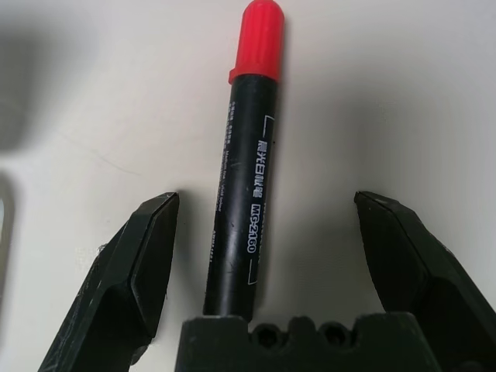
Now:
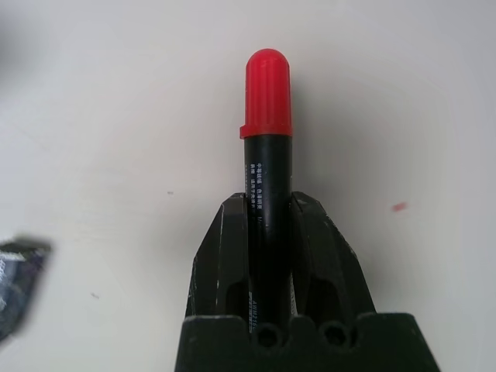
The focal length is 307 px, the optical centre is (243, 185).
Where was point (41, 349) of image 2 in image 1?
[165, 344]
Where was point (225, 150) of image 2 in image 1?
[308, 65]
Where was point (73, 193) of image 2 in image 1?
[150, 162]
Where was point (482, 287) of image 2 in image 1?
out of view
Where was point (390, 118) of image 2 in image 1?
out of view
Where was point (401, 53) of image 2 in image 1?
out of view
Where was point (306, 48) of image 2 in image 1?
out of view
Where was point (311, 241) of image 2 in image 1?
on the gripper
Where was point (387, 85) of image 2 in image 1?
out of view
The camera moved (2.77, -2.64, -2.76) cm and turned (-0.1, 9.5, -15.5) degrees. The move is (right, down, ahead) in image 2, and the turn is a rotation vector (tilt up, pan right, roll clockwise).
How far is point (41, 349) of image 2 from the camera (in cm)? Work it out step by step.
Match in image 1: (165, 344)
Lens distortion: small
Corrected for the turn = (165, 344) rotated by (0.1, -9.5, 15.5) degrees = (65, 319)
Disparity in y = 319 - 349 = -30 px
Pixels from centre = 319 - 185 = 134 px
Depth = (focal length × move down - pixels from centre × move ahead) / disparity = (307 × (-2.64) - 134 × (-2.76)) / (-30) = (-810.48 - (-369.84)) / (-30) = -440.64 / (-30) = 14.7 cm
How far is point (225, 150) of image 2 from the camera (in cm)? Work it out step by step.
Match in image 1: (308, 65)
Lens distortion: small
Corrected for the turn = (308, 65) rotated by (0.1, -9.5, 15.5) degrees = (285, 82)
Disparity in y = 82 - 150 = -68 px
Pixels from centre = 82 - 185 = -103 px
Depth = (focal length × move down - pixels from centre × move ahead) / disparity = (307 × (-2.64) - (-103) × (-2.76)) / (-68) = (-810.48 - 284.28) / (-68) = -1094.76 / (-68) = 16.1 cm
